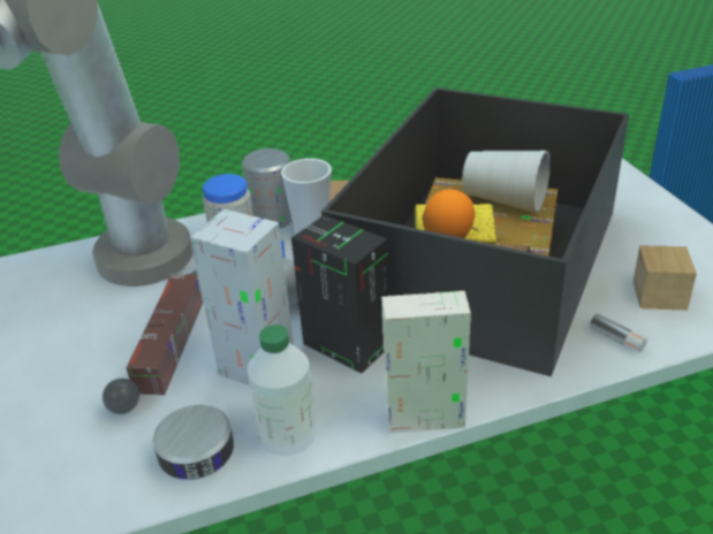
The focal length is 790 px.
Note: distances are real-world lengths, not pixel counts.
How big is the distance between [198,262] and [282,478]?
0.25 meters

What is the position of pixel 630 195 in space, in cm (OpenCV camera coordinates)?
(44.8, -11.8, 128.1)

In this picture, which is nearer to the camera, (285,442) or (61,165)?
(285,442)

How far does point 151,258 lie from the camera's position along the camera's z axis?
3.731 feet

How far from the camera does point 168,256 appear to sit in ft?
3.74

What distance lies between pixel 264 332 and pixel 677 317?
0.56m

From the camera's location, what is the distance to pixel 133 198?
1.07 meters

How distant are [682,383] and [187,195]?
5.722ft

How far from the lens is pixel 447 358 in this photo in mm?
828

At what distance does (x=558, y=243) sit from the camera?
1.17 m

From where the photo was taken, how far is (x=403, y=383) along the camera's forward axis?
33.32 inches

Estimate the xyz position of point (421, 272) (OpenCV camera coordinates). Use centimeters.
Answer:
(7.8, 0.6, 94.8)

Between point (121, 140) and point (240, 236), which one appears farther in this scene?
point (121, 140)

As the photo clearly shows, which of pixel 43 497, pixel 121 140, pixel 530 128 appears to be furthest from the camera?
pixel 530 128

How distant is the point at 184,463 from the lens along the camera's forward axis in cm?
83.0

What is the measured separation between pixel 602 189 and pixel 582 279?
0.397 feet

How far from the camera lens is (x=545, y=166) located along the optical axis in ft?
3.79
